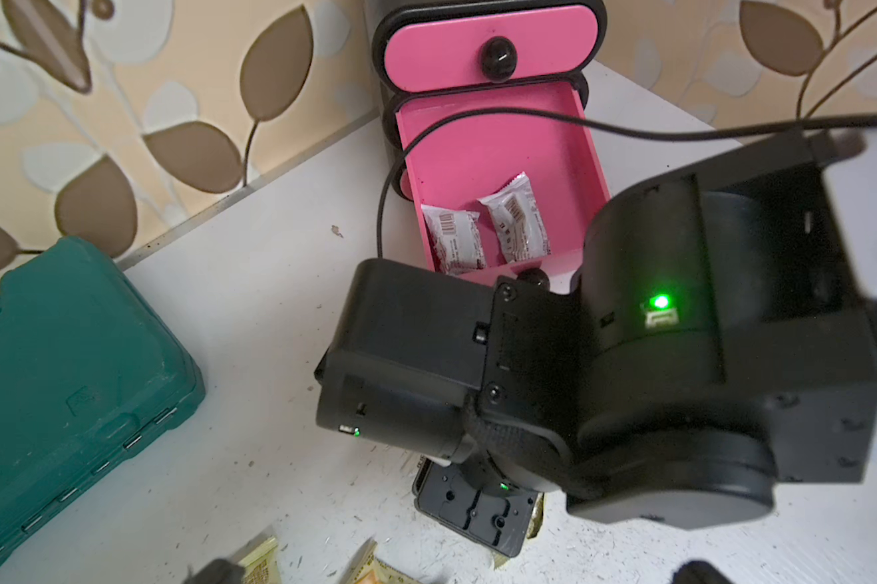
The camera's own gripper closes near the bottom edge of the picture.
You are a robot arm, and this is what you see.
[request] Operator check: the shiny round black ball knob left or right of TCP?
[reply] right
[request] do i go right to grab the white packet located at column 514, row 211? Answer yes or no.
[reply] yes
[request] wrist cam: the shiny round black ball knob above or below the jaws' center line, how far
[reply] up by 11.4 centimeters
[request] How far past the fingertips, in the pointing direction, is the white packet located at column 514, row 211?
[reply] 36.9 centimeters
